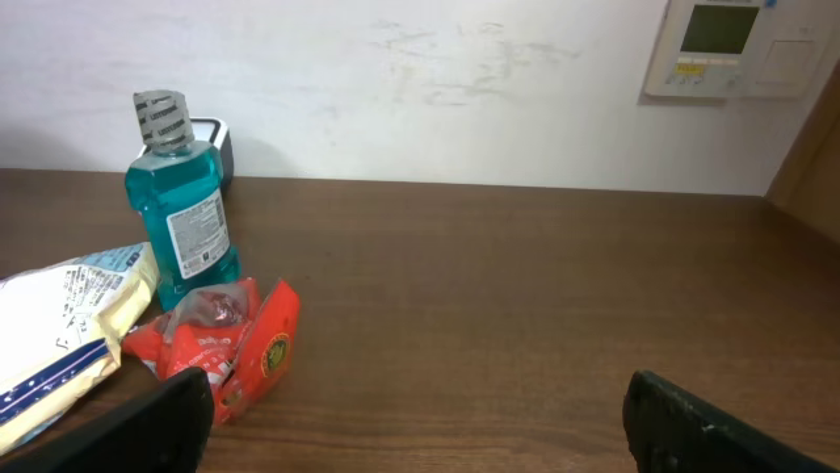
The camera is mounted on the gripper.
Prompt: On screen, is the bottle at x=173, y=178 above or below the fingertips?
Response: above

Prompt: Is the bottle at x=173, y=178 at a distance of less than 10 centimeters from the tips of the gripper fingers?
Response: no

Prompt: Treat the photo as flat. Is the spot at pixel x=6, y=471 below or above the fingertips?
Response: below

